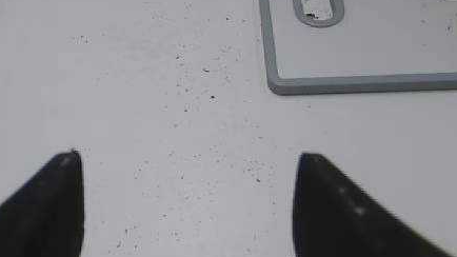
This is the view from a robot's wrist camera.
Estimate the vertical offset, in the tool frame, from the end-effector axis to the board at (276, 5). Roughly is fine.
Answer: down: 4 centimeters
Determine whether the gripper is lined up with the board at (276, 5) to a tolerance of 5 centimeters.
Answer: no
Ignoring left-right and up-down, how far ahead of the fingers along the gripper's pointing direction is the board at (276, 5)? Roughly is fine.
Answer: approximately 32 centimeters
